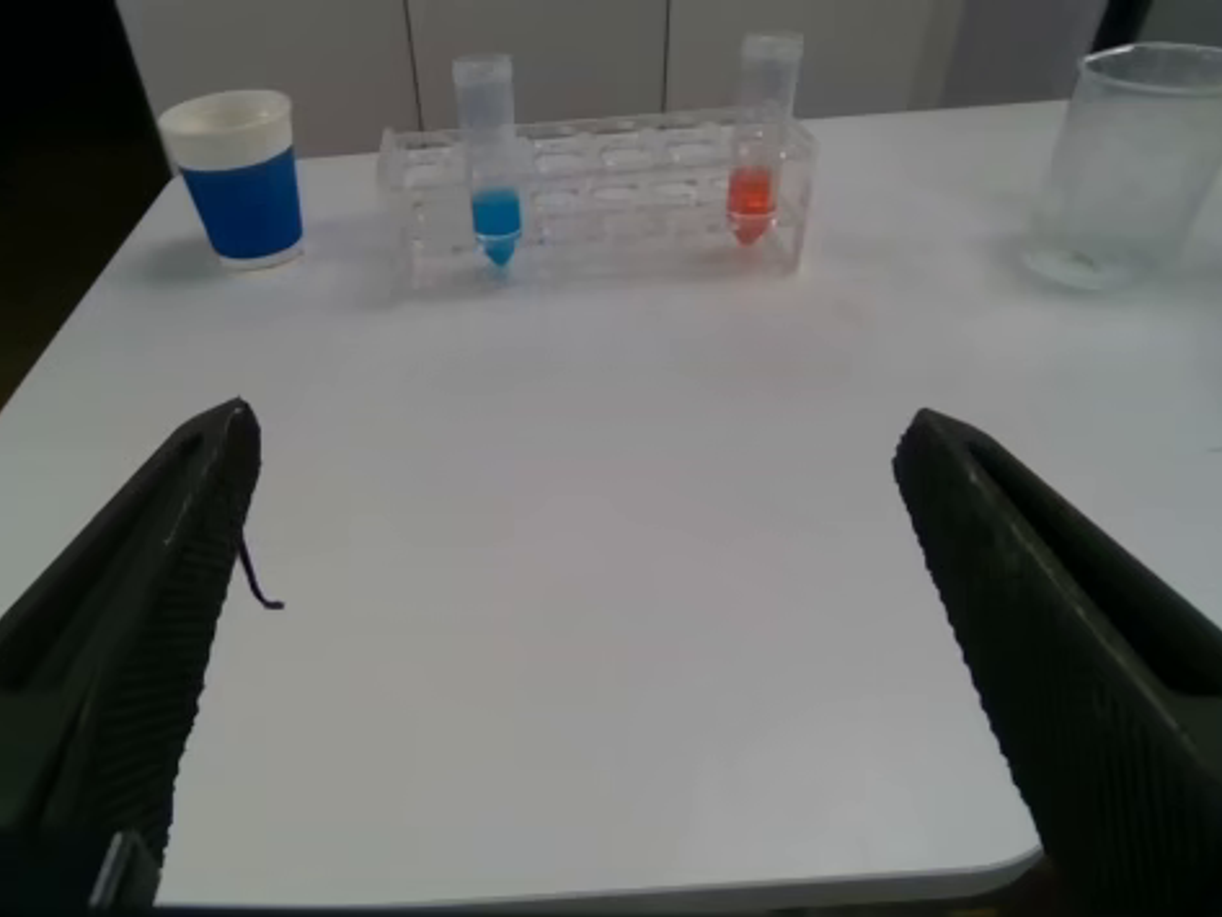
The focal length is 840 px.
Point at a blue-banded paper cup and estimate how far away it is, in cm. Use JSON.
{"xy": [223, 130], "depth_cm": 46.6}
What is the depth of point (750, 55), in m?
0.430
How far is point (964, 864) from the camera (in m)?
0.230
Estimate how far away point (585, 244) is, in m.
0.480
